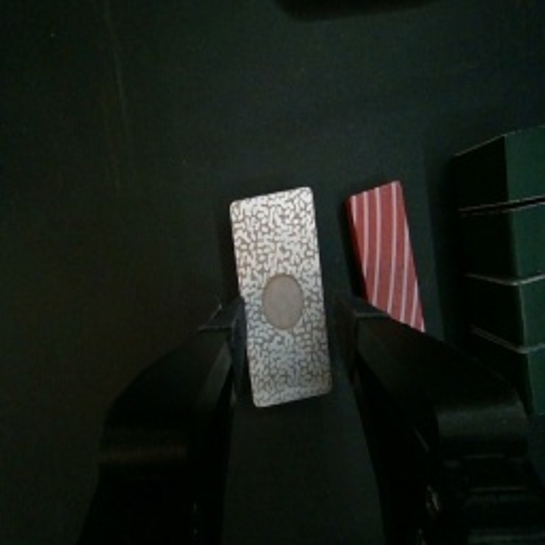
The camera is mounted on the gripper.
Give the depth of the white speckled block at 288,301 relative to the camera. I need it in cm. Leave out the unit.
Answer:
15.0
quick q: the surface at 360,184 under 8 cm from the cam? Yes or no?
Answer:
No.
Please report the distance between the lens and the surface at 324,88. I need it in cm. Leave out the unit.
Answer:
16.6
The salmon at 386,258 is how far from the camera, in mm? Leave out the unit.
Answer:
159
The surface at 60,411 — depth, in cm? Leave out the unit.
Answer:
16.8
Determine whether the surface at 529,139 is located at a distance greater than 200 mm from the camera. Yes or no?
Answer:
No.
